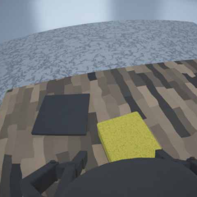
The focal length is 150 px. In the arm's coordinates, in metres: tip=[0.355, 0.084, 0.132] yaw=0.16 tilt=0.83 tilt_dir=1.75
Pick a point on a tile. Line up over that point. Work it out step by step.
Tile: pixel (62, 115)
Where the gripper would land, going straight down: (120, 170)
Offset right in the picture ≈ -0.105 m
Offset up in the picture ≈ 0.119 m
Picture right, in the arm's axes = (cos(yaw), sin(yaw)) = (cos(0.16), sin(0.16)) = (0.987, 0.159)
Picture up, in the arm's axes = (-sin(yaw), cos(yaw)) = (-0.159, 0.987)
Move = offset right × picture right + offset up × picture up = -0.105 × (0.987, 0.159) + 0.119 × (-0.159, 0.987) = (-0.123, 0.101) m
Target = tip + move = (0.355, 0.084) + (-0.123, 0.101) = (0.232, 0.185) m
Distance to move = √((-0.123)² + 0.101²) = 0.159 m
Lined up already (within 0.02 m)? 0.159 ≥ 0.02, so no
